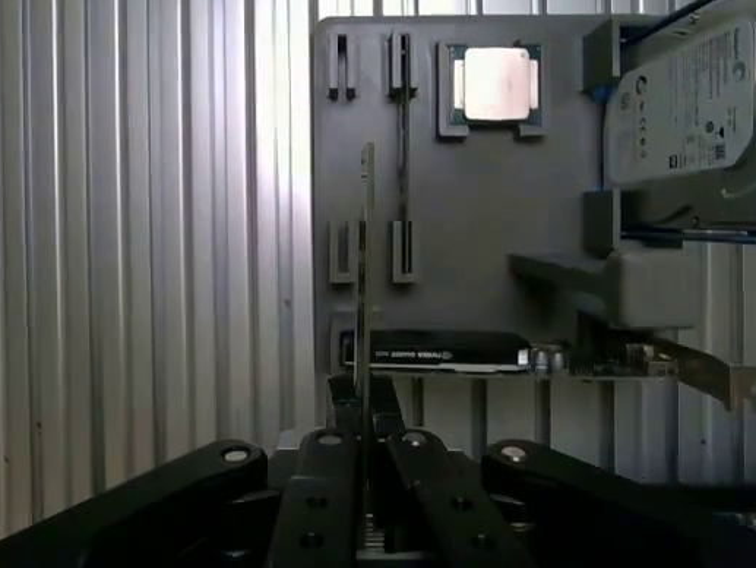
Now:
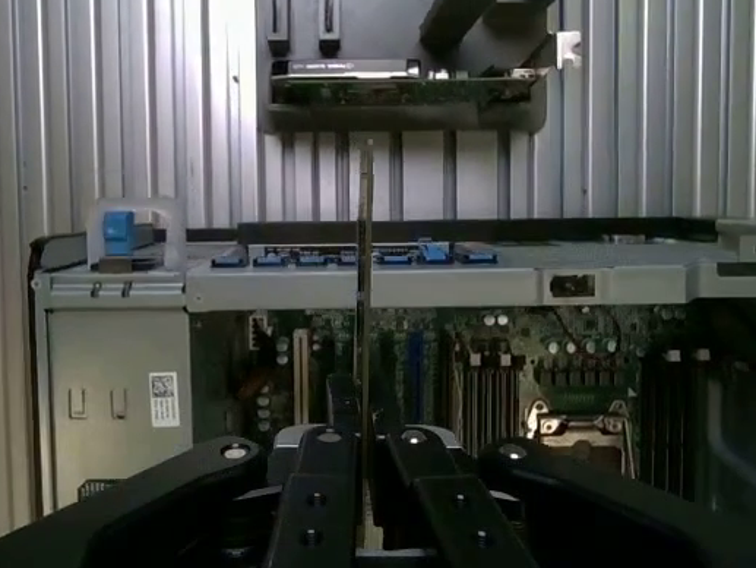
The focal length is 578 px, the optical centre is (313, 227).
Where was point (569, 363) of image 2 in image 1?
out of view
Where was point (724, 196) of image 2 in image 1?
out of view
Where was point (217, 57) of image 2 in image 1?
[266, 277]
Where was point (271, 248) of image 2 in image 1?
hidden
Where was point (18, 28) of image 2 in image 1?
[32, 244]
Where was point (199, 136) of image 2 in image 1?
[245, 375]
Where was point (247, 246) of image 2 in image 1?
hidden
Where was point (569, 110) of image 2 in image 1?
hidden
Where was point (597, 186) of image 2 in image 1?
[718, 438]
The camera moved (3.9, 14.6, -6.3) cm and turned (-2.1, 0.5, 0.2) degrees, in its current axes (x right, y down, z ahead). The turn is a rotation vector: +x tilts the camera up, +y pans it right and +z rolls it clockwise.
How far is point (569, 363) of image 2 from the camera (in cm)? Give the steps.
Match in image 1: out of view, so can't triangulate
Depth ~ 40.7 cm
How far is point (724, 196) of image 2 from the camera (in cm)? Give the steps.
Match in image 1: out of view, so can't triangulate
Depth ~ 41.7 cm
